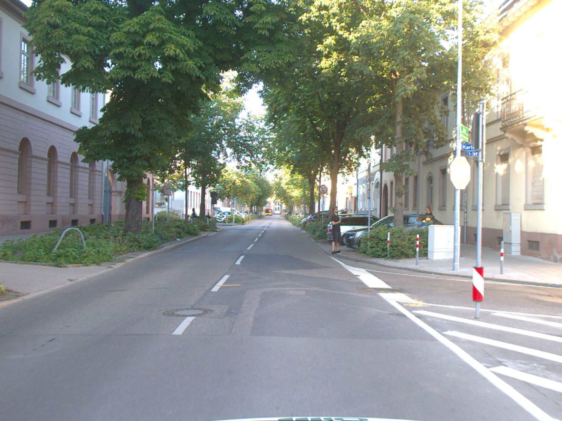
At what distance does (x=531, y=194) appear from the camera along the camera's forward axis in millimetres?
19586

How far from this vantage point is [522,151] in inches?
794

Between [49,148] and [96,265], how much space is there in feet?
47.7

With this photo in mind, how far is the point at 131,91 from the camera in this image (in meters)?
21.8

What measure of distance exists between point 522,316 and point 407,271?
797cm

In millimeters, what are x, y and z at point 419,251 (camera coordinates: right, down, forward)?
(4748, 1329, 19376)

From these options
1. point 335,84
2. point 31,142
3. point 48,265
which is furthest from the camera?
point 31,142

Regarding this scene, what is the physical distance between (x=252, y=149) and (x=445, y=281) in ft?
104

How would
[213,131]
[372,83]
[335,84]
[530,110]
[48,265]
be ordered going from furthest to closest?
[213,131] > [335,84] > [372,83] > [530,110] > [48,265]

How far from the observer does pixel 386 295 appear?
36.0 ft

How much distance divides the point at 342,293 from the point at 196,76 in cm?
1064

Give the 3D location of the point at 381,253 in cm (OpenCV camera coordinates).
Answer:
(350, 141, 1970)

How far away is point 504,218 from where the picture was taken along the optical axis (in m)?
20.7

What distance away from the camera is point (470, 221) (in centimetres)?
2552

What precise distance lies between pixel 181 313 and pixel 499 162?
56.2ft

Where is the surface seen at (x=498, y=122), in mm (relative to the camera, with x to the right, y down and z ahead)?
(8670, -3340, 22385)

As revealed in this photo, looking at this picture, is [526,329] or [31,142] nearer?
[526,329]

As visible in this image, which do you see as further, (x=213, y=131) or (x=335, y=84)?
(x=213, y=131)

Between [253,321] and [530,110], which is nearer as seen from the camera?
[253,321]

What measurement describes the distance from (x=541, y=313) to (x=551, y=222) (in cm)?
983

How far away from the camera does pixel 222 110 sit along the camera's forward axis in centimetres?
4275

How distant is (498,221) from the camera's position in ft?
73.1

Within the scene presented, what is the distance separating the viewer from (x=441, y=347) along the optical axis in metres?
6.64
